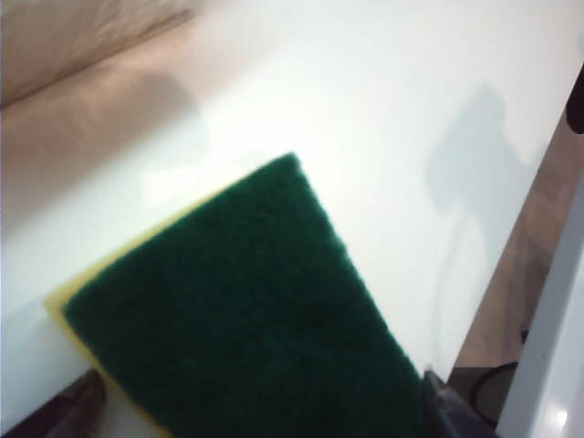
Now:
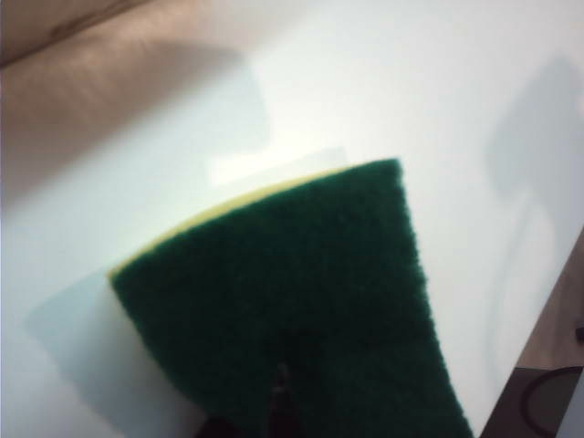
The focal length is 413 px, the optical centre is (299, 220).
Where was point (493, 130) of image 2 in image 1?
[431, 151]
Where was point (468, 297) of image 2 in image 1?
[415, 295]
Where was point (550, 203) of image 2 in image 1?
[481, 213]
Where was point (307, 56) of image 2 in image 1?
[273, 90]
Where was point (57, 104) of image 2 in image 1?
[58, 135]
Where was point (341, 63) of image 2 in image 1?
[302, 96]
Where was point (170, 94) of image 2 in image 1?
[156, 125]
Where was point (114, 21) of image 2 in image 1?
[106, 62]
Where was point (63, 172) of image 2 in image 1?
[65, 195]
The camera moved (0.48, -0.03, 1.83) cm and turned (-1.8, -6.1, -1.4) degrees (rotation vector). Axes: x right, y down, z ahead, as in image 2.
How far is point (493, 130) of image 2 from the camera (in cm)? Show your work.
Match in image 1: (431, 151)
Lens distortion: small
Corrected for the turn = (431, 151) rotated by (1.8, 6.1, 1.4) degrees = (484, 138)
Parallax in x = 484 - 493 = -9 px, too small to triangulate
Depth by eye ≈ 16.9 cm
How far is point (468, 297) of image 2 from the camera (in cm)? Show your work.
Match in image 1: (415, 295)
Lens distortion: small
Corrected for the turn = (415, 295) rotated by (1.8, 6.1, 1.4) degrees = (462, 288)
Parallax in y = 288 - 297 = -9 px, too small to triangulate
Depth by eye ≈ 15.2 cm
